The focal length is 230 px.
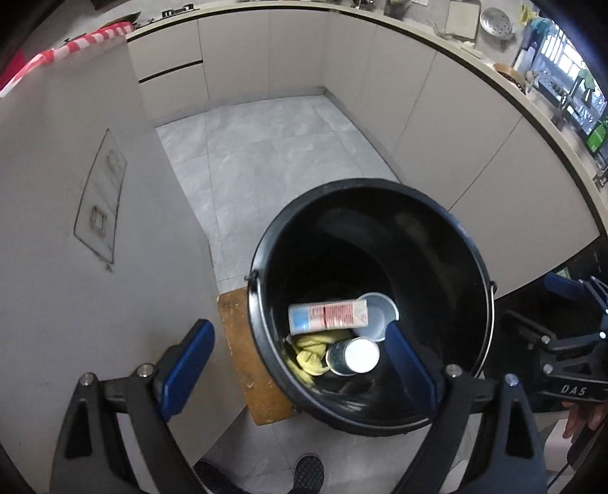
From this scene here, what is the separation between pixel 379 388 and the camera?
0.748 feet

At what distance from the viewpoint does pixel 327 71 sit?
128.0 centimetres

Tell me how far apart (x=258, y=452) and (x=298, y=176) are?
121.0 centimetres

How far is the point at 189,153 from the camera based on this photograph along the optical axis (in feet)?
3.777

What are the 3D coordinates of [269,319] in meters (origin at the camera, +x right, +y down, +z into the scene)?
(-0.020, 0.044, 0.167)

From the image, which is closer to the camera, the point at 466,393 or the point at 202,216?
the point at 466,393

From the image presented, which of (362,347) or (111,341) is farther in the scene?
(362,347)

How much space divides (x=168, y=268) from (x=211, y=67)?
1.441m

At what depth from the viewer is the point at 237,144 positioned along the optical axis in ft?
3.899

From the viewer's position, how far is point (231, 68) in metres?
1.110

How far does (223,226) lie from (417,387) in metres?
0.982

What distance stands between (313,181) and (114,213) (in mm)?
974

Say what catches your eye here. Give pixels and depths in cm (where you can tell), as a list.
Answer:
- paper cup (355, 355): 29.4 cm
- light panel (76, 227)
- black bucket (265, 266): 18.0 cm
- small wooden board (239, 342): 38.2 cm
- yellow cloth (307, 353): 31.8 cm
- carton (326, 315)

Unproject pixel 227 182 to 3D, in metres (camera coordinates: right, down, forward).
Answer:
(-0.338, -0.379, 1.067)

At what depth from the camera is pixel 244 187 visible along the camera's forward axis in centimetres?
105.5

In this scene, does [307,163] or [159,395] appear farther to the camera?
[307,163]

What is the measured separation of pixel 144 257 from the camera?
0.310 metres

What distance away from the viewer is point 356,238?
298 millimetres
